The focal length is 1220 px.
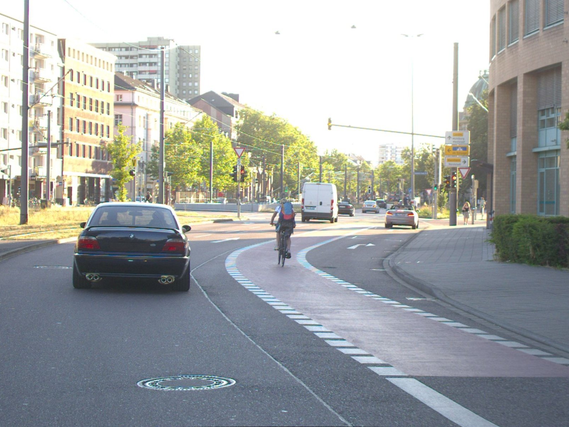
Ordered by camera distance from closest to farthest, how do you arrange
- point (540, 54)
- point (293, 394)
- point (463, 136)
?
point (293, 394) < point (540, 54) < point (463, 136)

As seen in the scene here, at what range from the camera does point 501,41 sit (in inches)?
2462

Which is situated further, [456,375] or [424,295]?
[424,295]

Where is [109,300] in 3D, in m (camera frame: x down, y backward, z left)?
(1.20, -16.85, 2.42)

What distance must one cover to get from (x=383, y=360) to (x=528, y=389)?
175cm

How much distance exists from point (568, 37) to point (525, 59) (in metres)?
5.53

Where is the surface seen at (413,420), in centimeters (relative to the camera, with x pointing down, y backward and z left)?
(138, -820, -86)

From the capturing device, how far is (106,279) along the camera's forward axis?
18183 mm

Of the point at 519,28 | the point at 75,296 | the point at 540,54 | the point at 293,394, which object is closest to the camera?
the point at 293,394

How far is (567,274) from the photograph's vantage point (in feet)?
76.2

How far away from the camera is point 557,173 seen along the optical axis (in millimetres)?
50662

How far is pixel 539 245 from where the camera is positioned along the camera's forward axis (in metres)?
26.6

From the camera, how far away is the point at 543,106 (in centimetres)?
5148

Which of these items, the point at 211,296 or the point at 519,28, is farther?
the point at 519,28

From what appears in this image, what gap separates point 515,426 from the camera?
799 cm

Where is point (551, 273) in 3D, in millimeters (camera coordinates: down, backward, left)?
(1138, -23369, -5109)

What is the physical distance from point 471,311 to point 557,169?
3480 centimetres

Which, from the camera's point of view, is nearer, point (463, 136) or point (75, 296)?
point (75, 296)

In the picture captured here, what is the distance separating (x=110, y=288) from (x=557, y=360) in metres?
9.11

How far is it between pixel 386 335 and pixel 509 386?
3.58 metres

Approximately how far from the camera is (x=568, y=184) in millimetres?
49204

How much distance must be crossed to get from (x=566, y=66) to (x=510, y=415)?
4254 centimetres

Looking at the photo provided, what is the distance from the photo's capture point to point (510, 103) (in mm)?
56987
